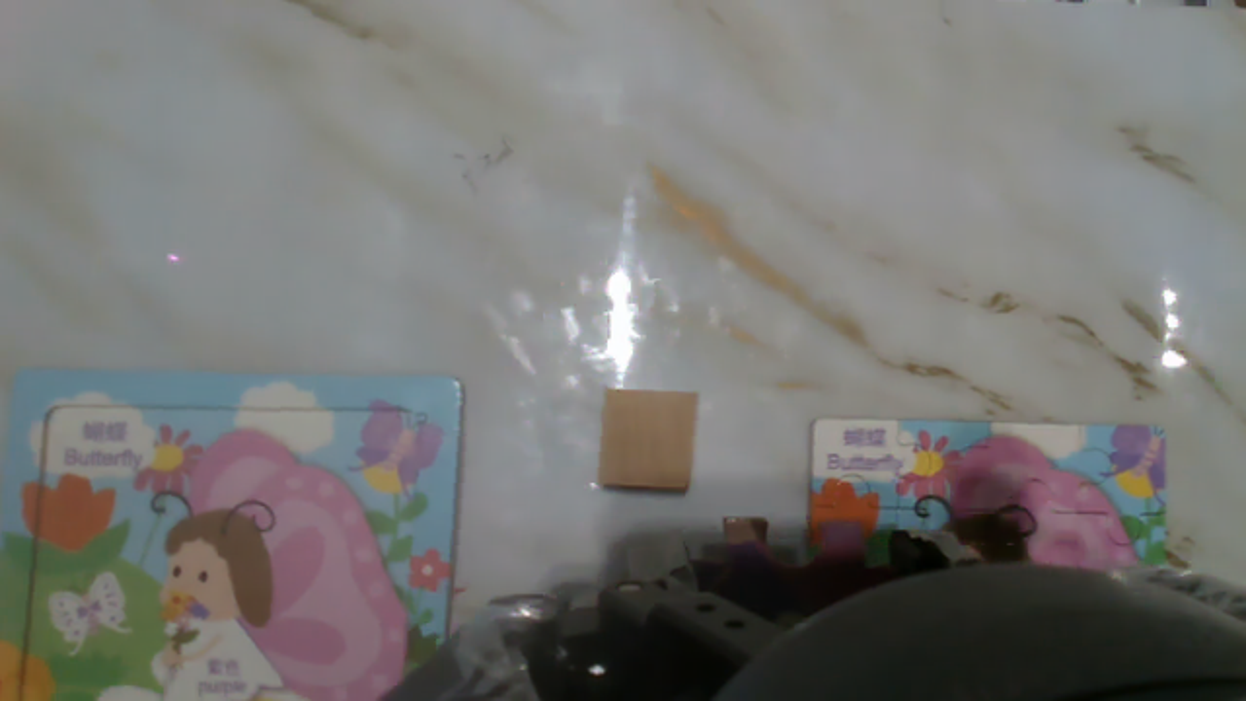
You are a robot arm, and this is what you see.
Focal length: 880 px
Q: Suppose the left side of the image were blacked out. Would the puzzle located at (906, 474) be hidden?
A: no
Q: In normalised coordinates running from -1 at the left edge to +1 at the right edge, is the puzzle's horizontal coordinate negative or positive?
A: positive
